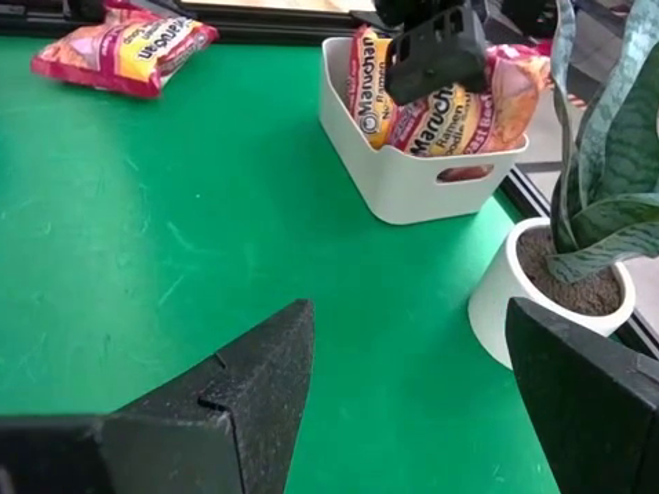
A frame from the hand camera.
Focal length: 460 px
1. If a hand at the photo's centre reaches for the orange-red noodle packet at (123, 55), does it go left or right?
left
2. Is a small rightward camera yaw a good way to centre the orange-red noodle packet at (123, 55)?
no
